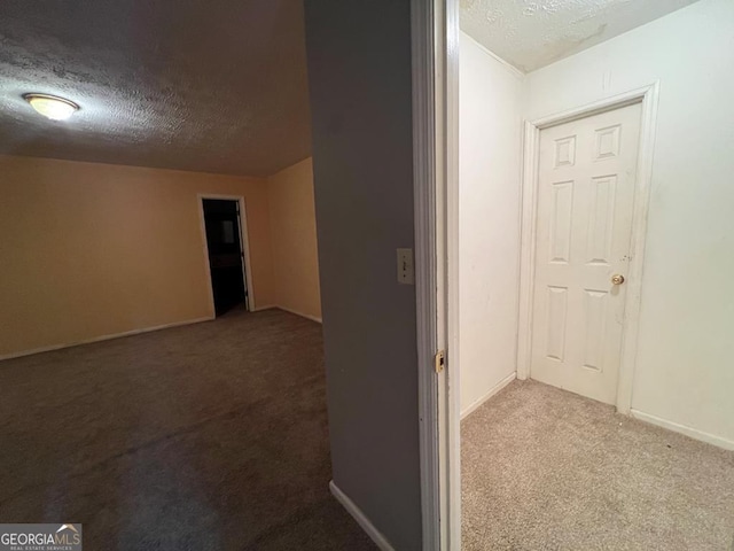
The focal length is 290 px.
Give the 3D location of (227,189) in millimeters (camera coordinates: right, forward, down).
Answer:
(-2280, 4672, -1398)

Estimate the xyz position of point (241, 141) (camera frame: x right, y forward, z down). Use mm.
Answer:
(-1384, 3146, -1472)

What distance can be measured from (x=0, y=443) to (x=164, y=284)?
2700 millimetres

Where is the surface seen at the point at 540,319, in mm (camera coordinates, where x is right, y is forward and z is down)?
(1378, 2266, 350)

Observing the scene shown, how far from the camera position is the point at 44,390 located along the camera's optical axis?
2.51 m

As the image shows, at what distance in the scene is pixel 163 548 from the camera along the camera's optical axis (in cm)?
119

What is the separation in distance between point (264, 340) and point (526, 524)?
3.14m

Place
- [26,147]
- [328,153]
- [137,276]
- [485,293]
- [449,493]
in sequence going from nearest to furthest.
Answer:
1. [449,493]
2. [328,153]
3. [485,293]
4. [26,147]
5. [137,276]

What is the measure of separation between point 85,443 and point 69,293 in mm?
2781

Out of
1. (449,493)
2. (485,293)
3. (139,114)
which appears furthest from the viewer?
(139,114)

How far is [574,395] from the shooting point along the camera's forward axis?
212 centimetres

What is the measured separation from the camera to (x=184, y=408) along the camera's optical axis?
7.22 ft

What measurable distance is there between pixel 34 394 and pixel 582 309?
176 inches

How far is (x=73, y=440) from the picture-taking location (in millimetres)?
1866

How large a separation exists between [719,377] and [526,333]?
3.25 feet

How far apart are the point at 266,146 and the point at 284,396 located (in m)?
2.74

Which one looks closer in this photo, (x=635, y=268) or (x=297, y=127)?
(x=635, y=268)

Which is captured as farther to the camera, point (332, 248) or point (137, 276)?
point (137, 276)

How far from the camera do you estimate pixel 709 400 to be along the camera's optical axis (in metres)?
1.60

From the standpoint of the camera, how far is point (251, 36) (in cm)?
154

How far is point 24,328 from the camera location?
3369 millimetres

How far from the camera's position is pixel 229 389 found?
244cm

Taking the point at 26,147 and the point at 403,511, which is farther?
the point at 26,147
